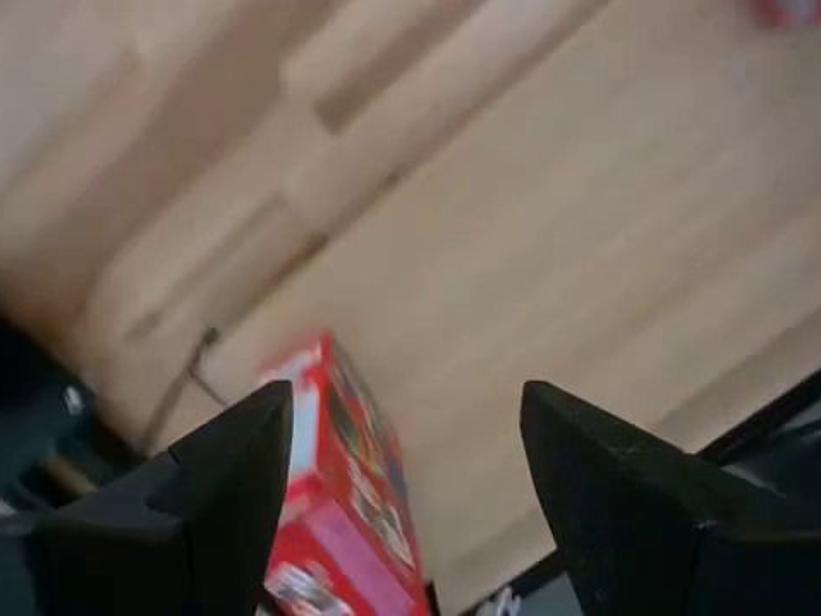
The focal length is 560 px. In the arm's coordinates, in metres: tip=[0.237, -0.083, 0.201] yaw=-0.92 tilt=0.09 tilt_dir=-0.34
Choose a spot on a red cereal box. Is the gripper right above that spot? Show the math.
Red cereal box: pixel (344, 561)
Spot straight below the gripper: (359, 245)
Offset right in the picture ≈ -0.014 m
Offset up in the picture ≈ -0.076 m
Picture right, in the arm's axes = (cos(yaw), sin(yaw)) = (cos(-0.92), sin(-0.92)) = (0.606, -0.796)
Picture up, in the arm's axes = (-sin(yaw), cos(yaw)) = (0.796, 0.606)
Move = offset right * picture right + offset up * picture up = -0.014 * (0.606, -0.796) + (-0.076) * (0.796, 0.606) = (-0.069, -0.035) m
New position = tip + move = (0.237, -0.083) + (-0.069, -0.035) = (0.168, -0.118) m
Length of the move = sqrt((-0.069)^2 + (-0.035)^2) = 0.077 m
Lined up (within 0.02 m)? 0.077 >= 0.02, so no
